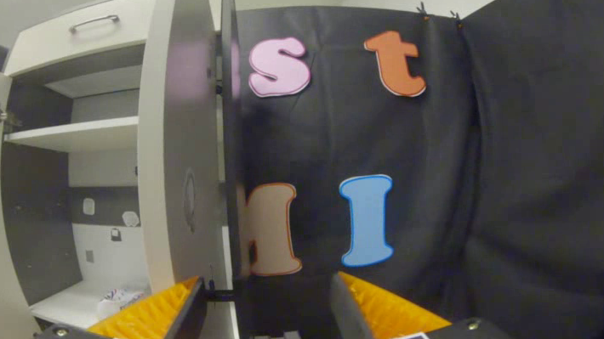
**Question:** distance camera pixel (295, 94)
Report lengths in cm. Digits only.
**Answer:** 76.3

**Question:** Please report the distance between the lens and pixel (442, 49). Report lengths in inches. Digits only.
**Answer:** 34.0

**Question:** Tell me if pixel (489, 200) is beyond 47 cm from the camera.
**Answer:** Yes.

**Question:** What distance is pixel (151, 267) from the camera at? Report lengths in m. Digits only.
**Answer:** 0.117

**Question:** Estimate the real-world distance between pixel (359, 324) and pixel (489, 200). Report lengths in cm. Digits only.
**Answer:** 95.7

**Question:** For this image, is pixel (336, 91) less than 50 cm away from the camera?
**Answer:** No.

